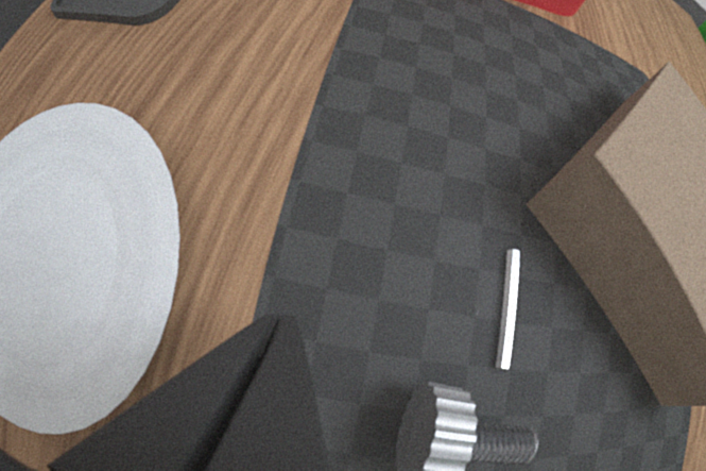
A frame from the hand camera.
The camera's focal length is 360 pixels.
left or right from the jaws to the box located at [667, 240]:
right
lateral correction for the plate located at [63, 267]:
left
the bolt located at [451, 435] height off gripper centerline, wrist view:
down by 4.8 centimeters
end effector approach offset of the box located at [667, 240]:
3.7 centimeters
distance, fingertips to point [120, 147]:
14.8 centimeters
the bolt located at [451, 435] lateral offset from jaws:
right by 5.9 centimeters
